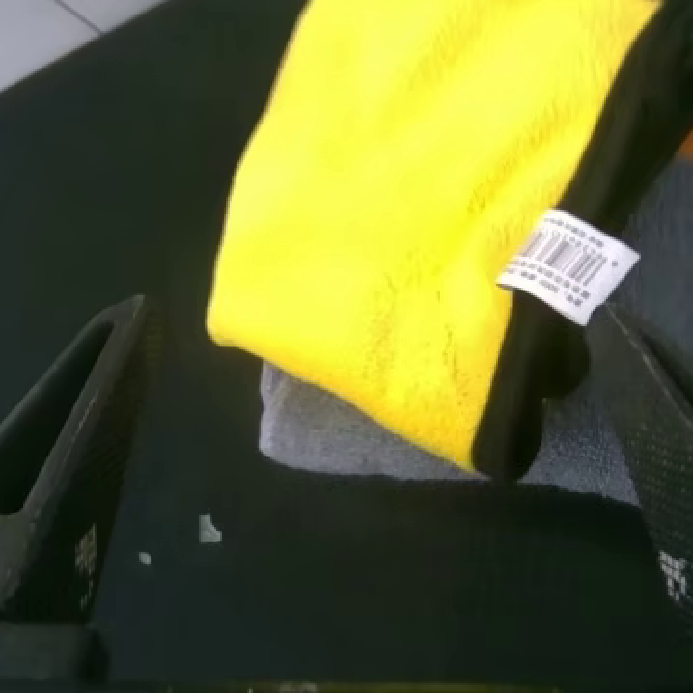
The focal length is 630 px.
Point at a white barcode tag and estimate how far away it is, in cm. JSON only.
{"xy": [570, 267], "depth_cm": 15.0}
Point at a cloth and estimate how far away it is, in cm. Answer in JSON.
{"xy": [321, 435], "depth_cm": 22.8}
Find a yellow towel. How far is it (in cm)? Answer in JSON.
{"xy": [406, 168], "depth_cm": 19.1}
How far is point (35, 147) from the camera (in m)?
0.543
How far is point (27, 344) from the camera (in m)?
0.460
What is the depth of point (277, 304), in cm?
20.9
